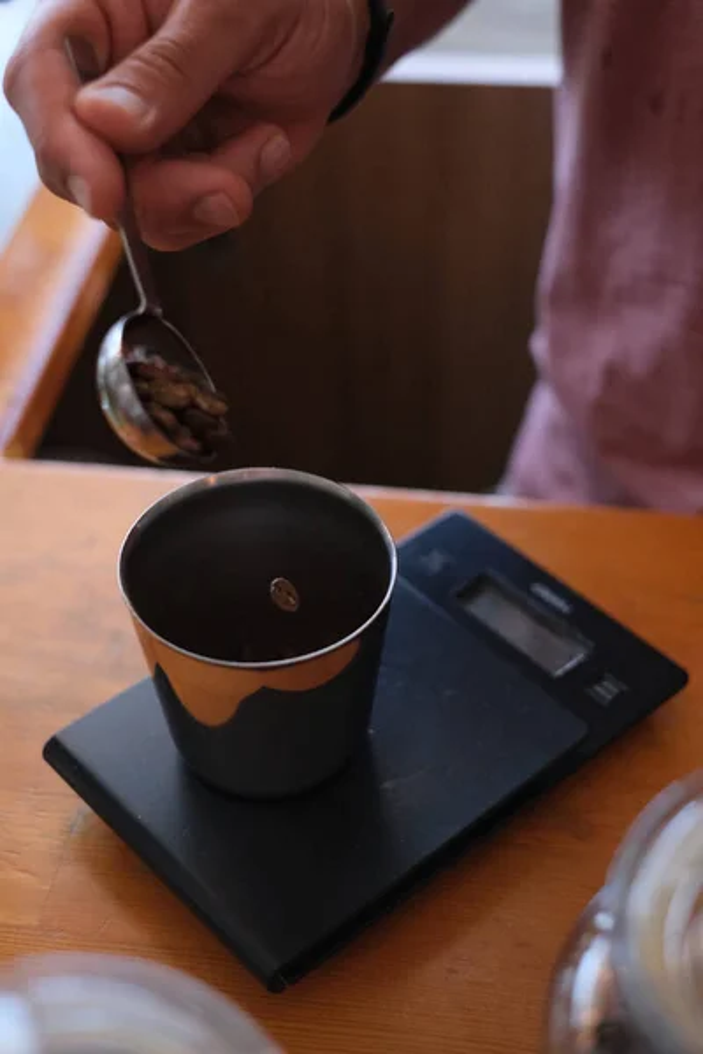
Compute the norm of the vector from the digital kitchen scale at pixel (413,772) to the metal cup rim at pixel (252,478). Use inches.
4.1 in.

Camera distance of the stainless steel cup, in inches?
23.3 in.

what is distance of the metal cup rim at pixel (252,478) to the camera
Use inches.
22.3 in.

